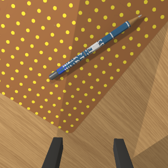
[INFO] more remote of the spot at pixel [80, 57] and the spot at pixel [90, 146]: the spot at pixel [90, 146]
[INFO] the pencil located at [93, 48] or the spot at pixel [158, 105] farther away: the spot at pixel [158, 105]
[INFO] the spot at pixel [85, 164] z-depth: 10.9 in
